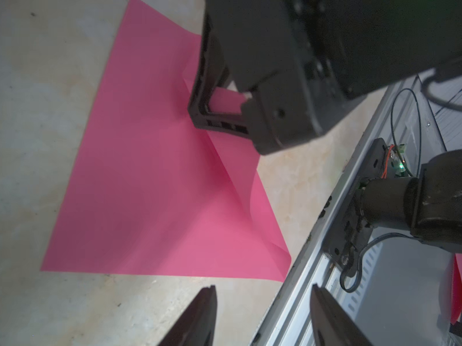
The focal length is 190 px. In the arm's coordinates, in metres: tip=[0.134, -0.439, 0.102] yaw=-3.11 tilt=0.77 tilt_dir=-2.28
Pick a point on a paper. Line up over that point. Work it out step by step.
Paper: at (165, 208)
Where the gripper would land: (202, 249)
Error right in the image ≈ -0.030 m
Error up in the image ≈ 0.034 m
Image right, in the arm's axes = (cos(yaw), sin(yaw)) = (cos(-3.11), sin(-3.11)) = (-1.000, -0.032)
Image up, in the arm's axes = (-sin(yaw), cos(yaw)) = (0.032, -1.000)
Move = error right × image right + error up × image up = -0.030 × (-1.000, -0.032) + 0.034 × (0.032, -1.000) = (0.031, -0.033) m
Goal = tip + move = (0.134, -0.439) + (0.031, -0.033) = (0.165, -0.472) m
Length of the move = √(0.031² + (-0.033)²) = 0.045 m
Lined up to begin with (within 0.02 m)? 0.045 ≥ 0.02, so no
